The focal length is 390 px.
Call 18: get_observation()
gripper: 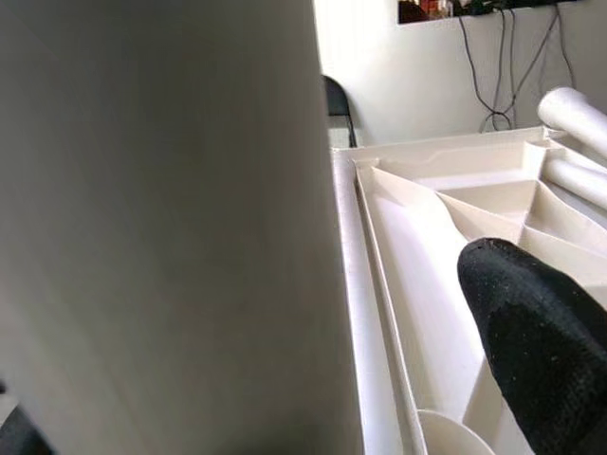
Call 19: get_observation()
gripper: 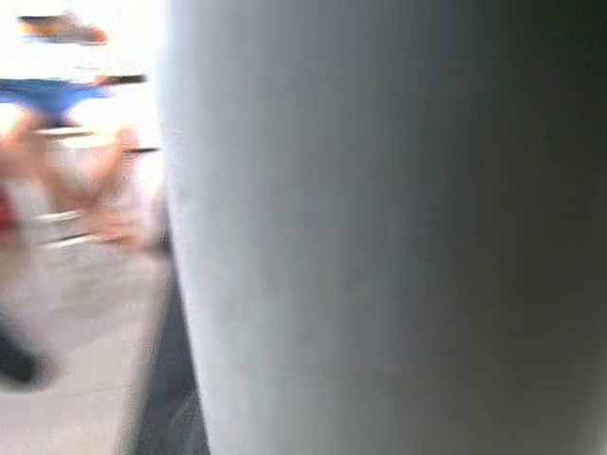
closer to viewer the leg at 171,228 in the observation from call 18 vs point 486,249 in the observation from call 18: leg at 171,228 in the observation from call 18
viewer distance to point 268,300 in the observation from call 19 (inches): 3.0
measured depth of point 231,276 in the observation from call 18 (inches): 2.3
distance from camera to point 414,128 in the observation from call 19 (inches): 2.1
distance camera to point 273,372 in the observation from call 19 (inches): 3.1
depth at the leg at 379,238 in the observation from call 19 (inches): 2.2
